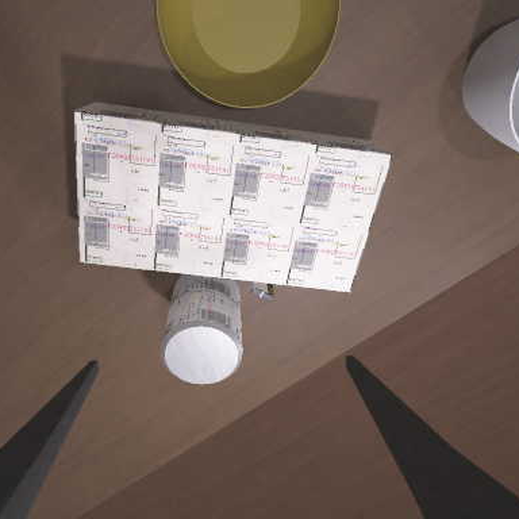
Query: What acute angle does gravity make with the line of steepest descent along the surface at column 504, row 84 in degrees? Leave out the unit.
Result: 2
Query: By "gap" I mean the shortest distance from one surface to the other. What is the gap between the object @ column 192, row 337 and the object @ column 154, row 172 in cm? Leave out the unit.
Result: 1.7
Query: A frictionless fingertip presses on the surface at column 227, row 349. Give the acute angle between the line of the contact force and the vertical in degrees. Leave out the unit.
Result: 1
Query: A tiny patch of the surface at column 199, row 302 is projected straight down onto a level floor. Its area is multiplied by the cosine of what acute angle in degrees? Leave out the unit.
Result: 90
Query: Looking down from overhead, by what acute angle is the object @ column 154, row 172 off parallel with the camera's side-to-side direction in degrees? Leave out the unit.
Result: 9
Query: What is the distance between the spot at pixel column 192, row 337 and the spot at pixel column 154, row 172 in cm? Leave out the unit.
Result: 14.5
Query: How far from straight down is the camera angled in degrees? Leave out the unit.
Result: 27
